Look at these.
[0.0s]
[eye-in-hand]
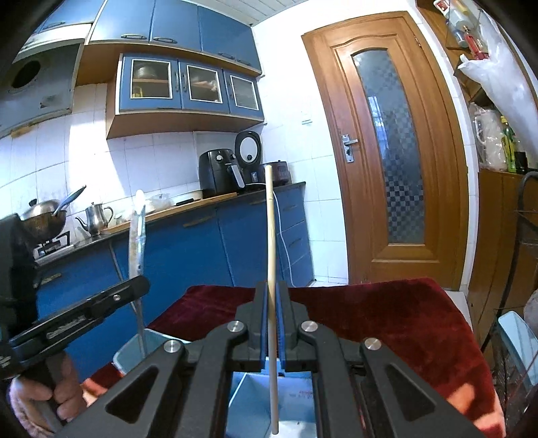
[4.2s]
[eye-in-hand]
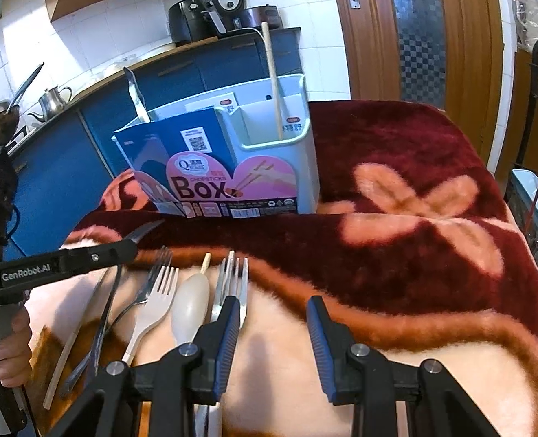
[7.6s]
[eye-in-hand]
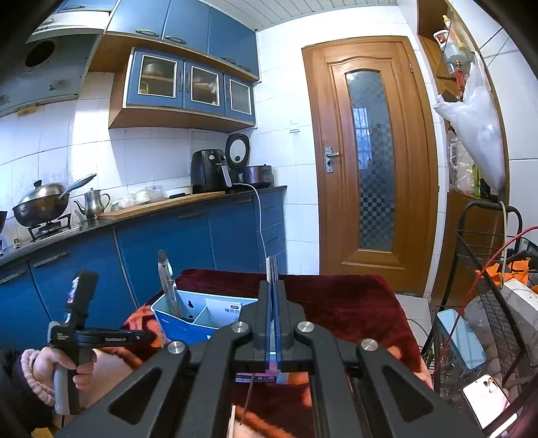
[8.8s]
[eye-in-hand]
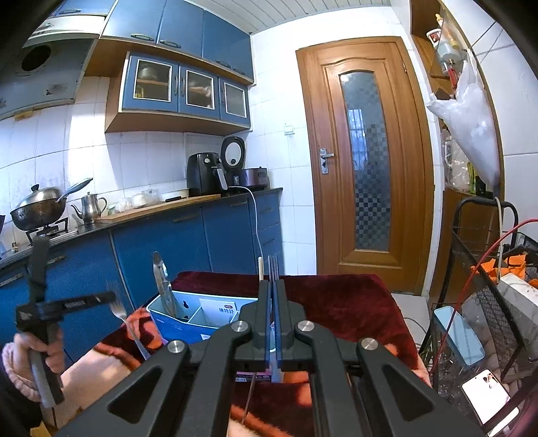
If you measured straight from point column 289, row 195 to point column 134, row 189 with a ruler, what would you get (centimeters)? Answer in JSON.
{"result_cm": 112.2}

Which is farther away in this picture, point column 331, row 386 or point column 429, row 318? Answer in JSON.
{"result": "point column 429, row 318"}

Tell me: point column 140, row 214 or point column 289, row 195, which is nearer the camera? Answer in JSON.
{"result": "point column 140, row 214"}

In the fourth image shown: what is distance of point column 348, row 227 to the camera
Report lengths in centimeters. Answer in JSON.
{"result_cm": 138.5}

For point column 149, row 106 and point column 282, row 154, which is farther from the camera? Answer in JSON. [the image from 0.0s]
{"result": "point column 282, row 154"}

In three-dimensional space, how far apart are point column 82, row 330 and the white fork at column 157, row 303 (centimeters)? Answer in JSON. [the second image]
{"result_cm": 9.6}

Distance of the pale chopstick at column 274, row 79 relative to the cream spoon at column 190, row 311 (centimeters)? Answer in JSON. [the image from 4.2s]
{"result_cm": 19.3}

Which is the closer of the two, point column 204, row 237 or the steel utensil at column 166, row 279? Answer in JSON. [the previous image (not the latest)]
{"result": "steel utensil at column 166, row 279"}

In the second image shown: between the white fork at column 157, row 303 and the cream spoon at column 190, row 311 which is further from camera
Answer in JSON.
{"result": "white fork"}

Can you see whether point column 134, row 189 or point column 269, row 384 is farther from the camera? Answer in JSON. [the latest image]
{"result": "point column 134, row 189"}

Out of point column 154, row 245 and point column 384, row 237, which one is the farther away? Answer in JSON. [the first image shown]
{"result": "point column 384, row 237"}

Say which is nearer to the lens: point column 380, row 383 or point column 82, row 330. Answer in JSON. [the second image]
{"result": "point column 380, row 383"}

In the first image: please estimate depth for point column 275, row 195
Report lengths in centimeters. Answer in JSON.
{"result_cm": 121.4}

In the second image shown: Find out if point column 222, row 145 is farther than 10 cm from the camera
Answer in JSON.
{"result": true}

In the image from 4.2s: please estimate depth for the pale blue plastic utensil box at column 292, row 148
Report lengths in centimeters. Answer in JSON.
{"result_cm": 18.1}

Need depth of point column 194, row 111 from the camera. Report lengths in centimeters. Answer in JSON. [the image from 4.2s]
{"result_cm": 16.5}

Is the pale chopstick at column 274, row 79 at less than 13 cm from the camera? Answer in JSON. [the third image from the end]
{"result": false}

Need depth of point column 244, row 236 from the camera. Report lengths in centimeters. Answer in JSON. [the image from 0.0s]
{"result_cm": 101.9}

